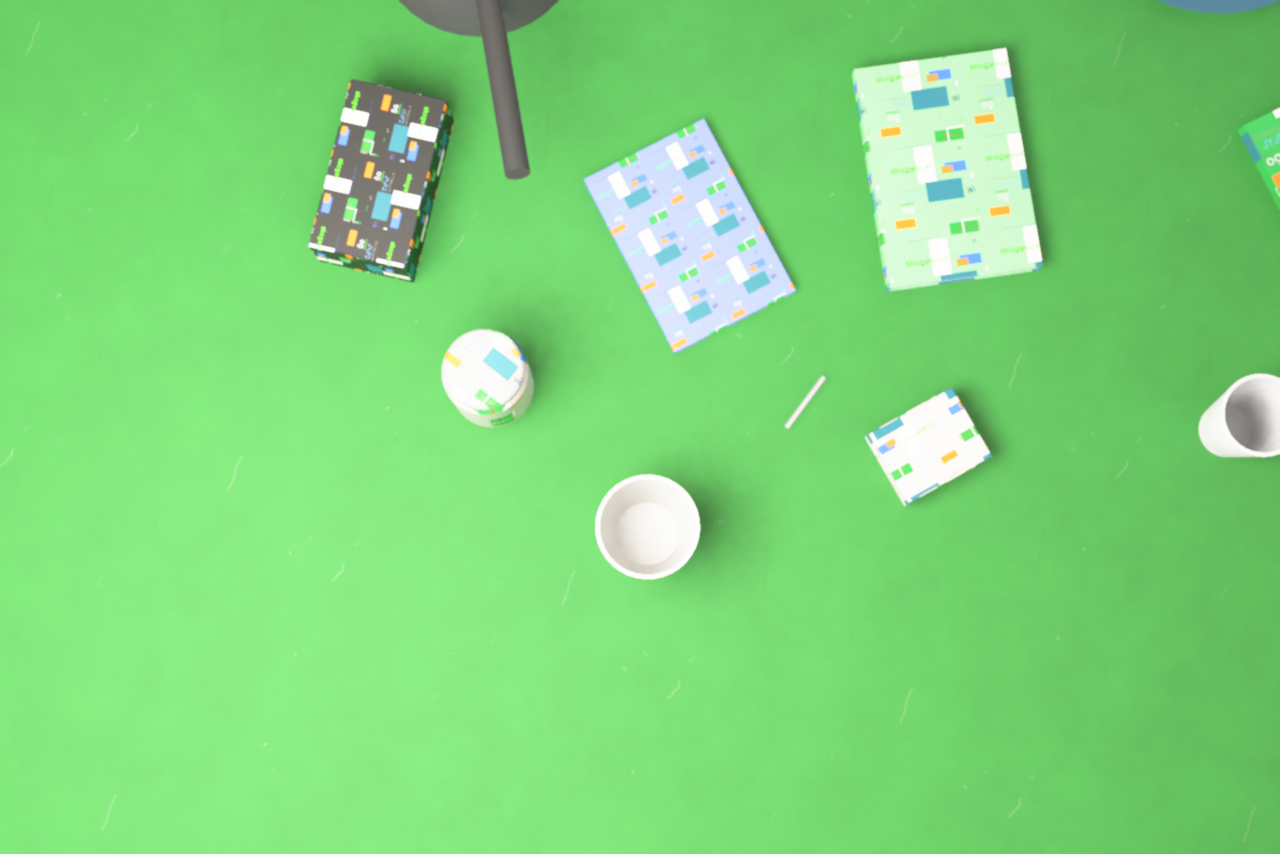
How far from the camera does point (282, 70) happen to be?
183.7cm

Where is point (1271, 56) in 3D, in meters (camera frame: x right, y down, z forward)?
(0.583, -0.342, 1.838)

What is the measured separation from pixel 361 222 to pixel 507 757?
1.604ft

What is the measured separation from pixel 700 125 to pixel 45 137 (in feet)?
1.974

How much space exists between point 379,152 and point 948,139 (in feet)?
1.685

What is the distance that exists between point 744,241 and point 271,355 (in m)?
0.441

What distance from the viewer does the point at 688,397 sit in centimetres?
180.0

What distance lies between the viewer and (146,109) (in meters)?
1.833

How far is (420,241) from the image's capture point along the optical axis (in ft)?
5.888

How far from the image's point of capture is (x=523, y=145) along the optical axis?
1.688m

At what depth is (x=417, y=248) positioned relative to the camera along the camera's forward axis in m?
1.787

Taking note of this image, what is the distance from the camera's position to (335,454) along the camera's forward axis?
1794 millimetres

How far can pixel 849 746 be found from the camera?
1.762 meters

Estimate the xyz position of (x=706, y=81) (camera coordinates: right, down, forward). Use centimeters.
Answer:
(6.1, -31.8, 183.6)
